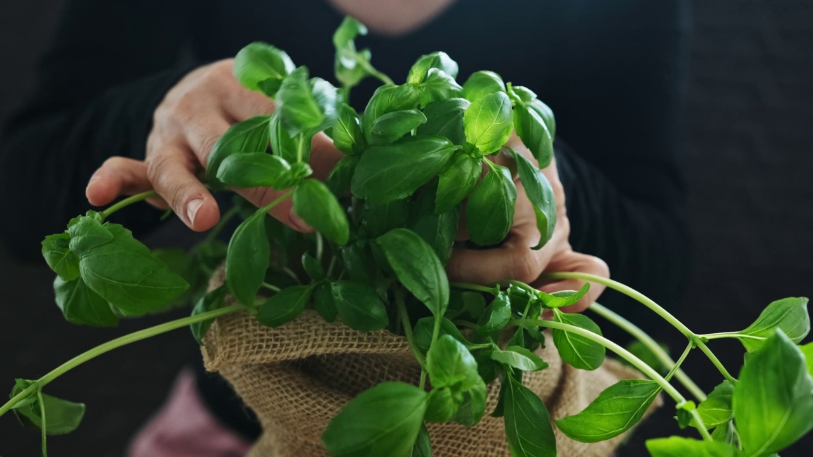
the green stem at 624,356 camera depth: 40.7 centimetres
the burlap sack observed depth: 49.3 centimetres
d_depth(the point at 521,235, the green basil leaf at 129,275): 7.4 centimetres
